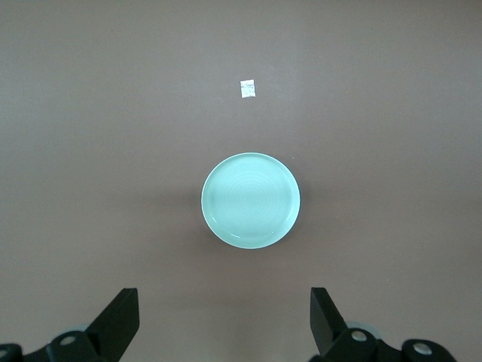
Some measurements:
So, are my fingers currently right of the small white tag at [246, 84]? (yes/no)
No.

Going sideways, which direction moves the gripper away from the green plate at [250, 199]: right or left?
Left.

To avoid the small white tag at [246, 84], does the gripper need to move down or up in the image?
Down.

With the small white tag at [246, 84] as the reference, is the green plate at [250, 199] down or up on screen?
Down.

